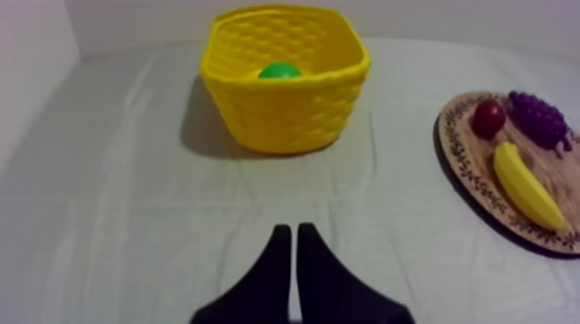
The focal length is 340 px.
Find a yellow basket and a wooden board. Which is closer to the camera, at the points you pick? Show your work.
Yellow basket: at (285, 114), depth ≈ 34.8 cm
Wooden board: at (468, 151), depth ≈ 40.4 cm
Comparison: 34.8 < 40.4
Closer: yellow basket
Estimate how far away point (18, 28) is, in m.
0.41
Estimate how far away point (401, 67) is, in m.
0.58
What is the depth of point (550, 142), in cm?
40.7
